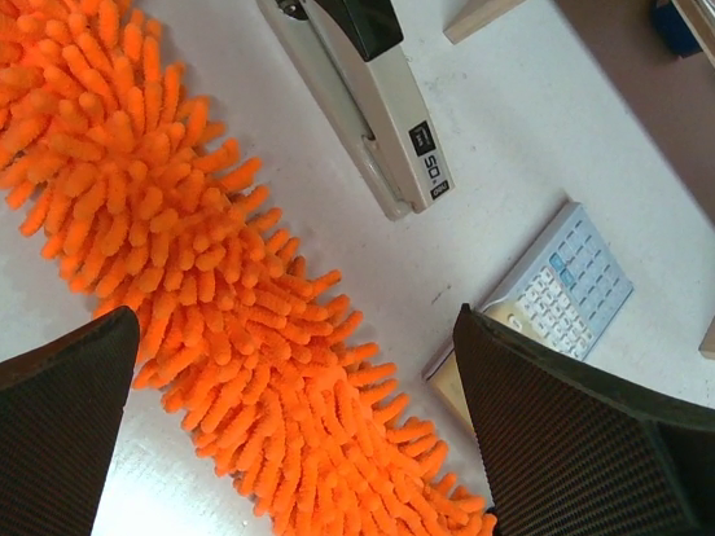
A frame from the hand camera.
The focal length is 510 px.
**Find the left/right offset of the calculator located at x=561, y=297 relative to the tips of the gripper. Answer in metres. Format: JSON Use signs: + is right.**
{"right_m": 0.167}

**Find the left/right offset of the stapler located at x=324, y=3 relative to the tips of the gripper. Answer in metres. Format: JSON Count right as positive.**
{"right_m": 0.013}

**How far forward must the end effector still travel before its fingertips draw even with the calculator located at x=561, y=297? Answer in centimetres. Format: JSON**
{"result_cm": 10.4}

